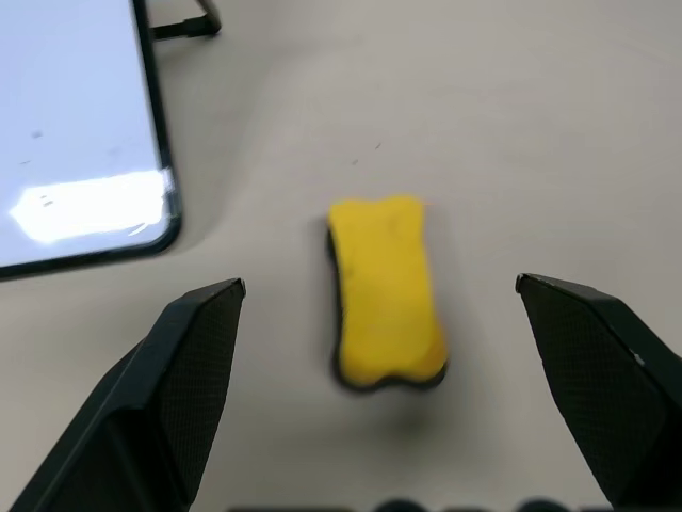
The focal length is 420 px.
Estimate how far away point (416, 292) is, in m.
0.147
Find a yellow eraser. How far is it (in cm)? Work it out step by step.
Location: (386, 291)
Edges: (382, 199), (391, 385)
Size in pixels = √((391 − 382)² + (385 − 199)²) = 186 px
Actual size ≈ 6.8 cm
Depth = focal length × actual size ÷ size in pixels = 420 × 6.8 ÷ 186 = 15.4 cm
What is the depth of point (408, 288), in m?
0.147
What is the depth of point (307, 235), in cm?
17.0
